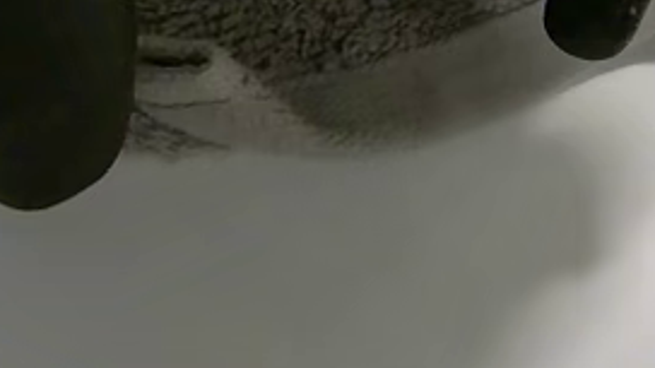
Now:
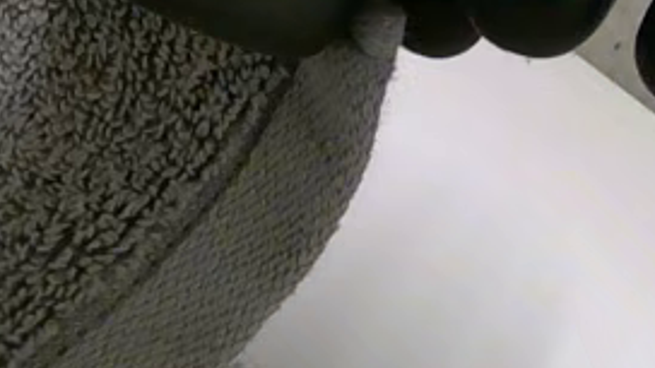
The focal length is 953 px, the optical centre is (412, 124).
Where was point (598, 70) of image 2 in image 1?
out of view
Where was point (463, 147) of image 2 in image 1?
out of view
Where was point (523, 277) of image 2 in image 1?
out of view
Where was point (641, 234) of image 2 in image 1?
out of view
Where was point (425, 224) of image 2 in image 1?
out of view
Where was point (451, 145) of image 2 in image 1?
out of view
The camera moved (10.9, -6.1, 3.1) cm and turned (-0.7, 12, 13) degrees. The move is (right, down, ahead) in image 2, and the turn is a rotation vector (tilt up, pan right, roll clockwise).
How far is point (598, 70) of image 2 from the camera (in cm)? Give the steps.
In image 1: out of view, so can't triangulate
Depth ≈ 55.7 cm
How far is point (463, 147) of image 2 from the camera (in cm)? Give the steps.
In image 1: out of view, so can't triangulate
Depth ≈ 39.4 cm
